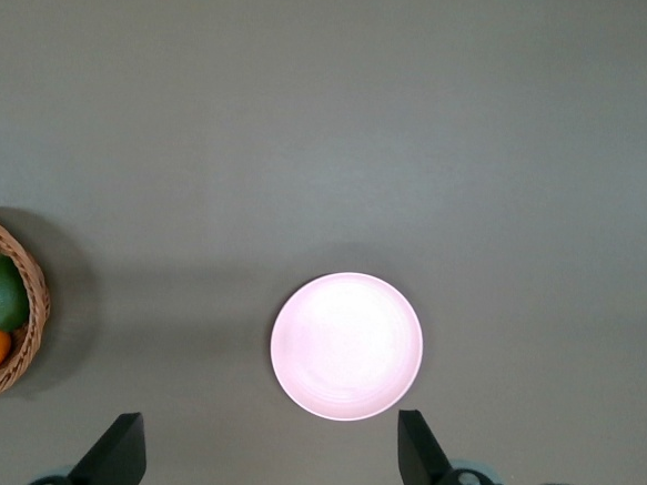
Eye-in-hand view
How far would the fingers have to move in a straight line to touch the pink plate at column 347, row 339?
The fingertips are 416 millimetres from the pink plate at column 347, row 339.
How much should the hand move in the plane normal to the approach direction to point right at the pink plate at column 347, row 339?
To line the gripper up with the pink plate at column 347, row 339 in its own frame, it should move 78 millimetres right and 88 millimetres down.
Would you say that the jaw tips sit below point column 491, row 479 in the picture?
No.
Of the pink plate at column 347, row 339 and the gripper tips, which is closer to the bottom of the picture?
The gripper tips are nearer the bottom of the picture than the pink plate at column 347, row 339.
